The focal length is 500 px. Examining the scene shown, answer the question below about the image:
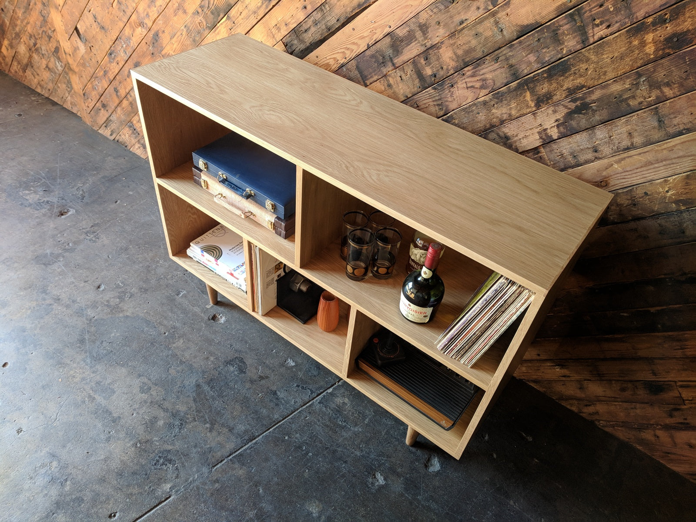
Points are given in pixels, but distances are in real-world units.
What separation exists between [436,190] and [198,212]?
3.58 feet

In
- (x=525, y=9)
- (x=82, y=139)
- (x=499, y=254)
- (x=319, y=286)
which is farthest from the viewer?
(x=82, y=139)

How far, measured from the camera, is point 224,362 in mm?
1861

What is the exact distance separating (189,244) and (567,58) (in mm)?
1473

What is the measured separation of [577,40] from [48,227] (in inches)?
88.7

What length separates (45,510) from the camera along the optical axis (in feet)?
4.76

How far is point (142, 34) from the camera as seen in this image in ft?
7.45

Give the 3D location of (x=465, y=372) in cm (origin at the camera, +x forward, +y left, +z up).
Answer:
(128, -30, -29)

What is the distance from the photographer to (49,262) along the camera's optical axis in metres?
2.14

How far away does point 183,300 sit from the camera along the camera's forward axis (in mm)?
2059

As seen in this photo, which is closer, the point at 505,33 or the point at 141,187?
the point at 505,33

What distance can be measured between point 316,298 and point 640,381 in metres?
1.12

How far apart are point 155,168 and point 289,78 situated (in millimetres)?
551

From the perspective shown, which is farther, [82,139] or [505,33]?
[82,139]

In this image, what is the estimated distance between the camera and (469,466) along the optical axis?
5.40ft

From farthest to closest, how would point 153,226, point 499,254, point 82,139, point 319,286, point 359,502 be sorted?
point 82,139
point 153,226
point 319,286
point 359,502
point 499,254

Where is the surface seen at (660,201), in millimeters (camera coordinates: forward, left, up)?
(1328, -838, 159)

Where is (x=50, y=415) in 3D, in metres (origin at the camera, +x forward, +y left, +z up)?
(1.66, 1.00, -0.52)

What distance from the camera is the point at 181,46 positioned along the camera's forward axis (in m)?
2.16

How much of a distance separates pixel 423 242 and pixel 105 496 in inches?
47.8

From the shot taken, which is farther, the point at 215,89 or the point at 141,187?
the point at 141,187

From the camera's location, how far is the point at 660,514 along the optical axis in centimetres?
158

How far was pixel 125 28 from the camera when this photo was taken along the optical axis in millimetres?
2320
